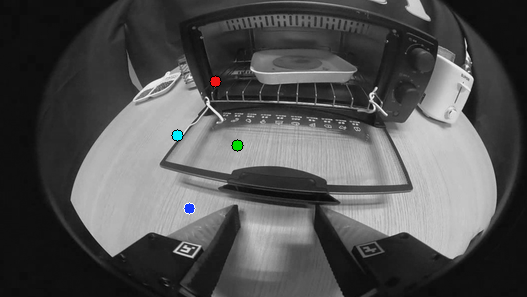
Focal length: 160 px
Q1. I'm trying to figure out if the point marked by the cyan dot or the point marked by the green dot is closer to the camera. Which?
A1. the point marked by the green dot

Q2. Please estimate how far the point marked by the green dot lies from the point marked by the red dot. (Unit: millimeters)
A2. approximately 115 mm

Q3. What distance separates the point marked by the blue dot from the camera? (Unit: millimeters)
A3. approximately 156 mm

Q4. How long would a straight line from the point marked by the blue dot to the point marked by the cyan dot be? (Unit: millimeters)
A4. approximately 137 mm

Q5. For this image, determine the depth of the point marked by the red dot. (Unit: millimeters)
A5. approximately 210 mm

